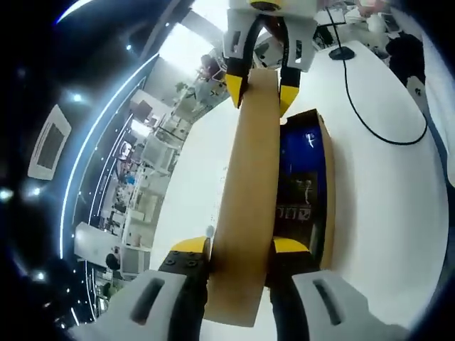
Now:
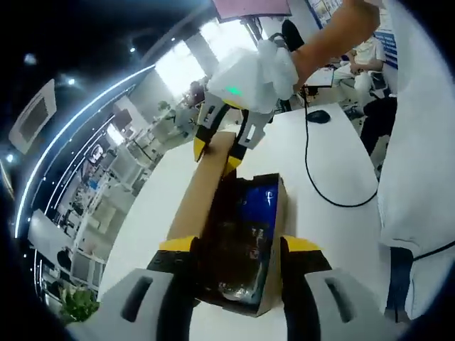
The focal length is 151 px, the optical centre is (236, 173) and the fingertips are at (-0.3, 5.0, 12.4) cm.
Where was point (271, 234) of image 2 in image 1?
[322, 184]
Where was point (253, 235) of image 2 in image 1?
[300, 189]
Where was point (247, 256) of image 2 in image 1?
[296, 218]
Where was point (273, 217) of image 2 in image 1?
[321, 163]
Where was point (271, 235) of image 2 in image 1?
[323, 186]
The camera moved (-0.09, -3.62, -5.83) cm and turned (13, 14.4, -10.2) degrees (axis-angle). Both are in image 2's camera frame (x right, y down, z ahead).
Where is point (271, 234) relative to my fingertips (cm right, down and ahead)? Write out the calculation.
Same point in image 1: (322, 184)
Lens distortion: too large to triangulate
Estimated depth ≈ 26.7 cm
Right of the camera ≈ 6.7 cm
Down from the camera ≈ 11.7 cm
Offset = (right, down, depth) - fingertips = (6.7, 11.7, 26.7) - (-0.3, 5.0, 12.4) = (7.0, 6.7, 14.3) cm
If I closed now, would that point be between the fingertips? no
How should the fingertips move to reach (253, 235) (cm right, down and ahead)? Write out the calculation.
Same point in image 1: (300, 189)
Lens distortion: small
Without the rotation = (300, 189) rotated by (-13, -14.4, 10.2) degrees = (254, 231)
Disparity in y = 231 - 235 = -4 px, too small to triangulate
Estimated depth ≈ 28.0 cm
Right of the camera ≈ 3.4 cm
Down from the camera ≈ 12.4 cm
Offset = (right, down, depth) - fingertips = (3.4, 12.4, 28.0) - (-0.3, 5.0, 12.4) = (3.7, 7.4, 15.6) cm
If I closed now, would that point be between the fingertips? no
